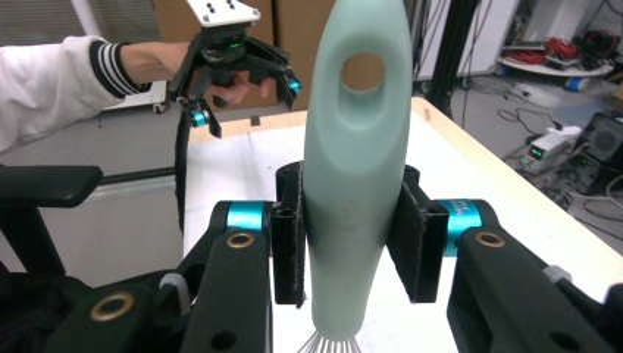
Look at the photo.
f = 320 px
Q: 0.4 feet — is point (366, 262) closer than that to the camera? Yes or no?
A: yes
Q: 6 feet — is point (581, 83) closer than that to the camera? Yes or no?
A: no
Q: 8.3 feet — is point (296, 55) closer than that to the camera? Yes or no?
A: yes
